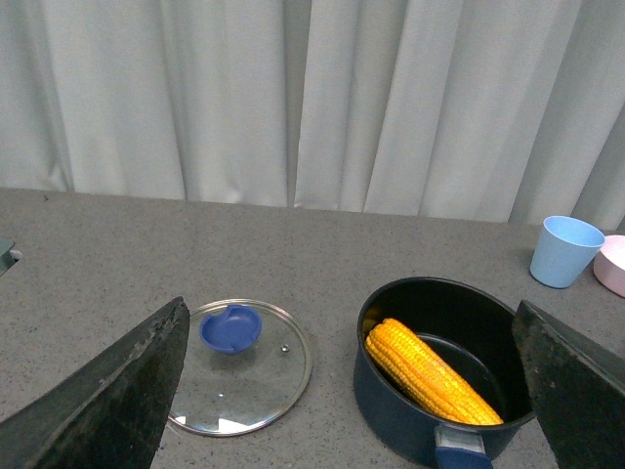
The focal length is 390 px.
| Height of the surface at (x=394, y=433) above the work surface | 3.1 centimetres. |
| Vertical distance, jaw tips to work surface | 27.8 centimetres. |
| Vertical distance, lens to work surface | 34.9 centimetres. |
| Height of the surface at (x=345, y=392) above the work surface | 0.0 centimetres. |
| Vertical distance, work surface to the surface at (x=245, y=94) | 19.3 centimetres. |
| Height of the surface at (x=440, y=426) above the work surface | 7.7 centimetres. |
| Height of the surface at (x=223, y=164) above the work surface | 7.0 centimetres. |
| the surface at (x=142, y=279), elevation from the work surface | 0.0 centimetres. |
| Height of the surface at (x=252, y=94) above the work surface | 19.4 centimetres. |
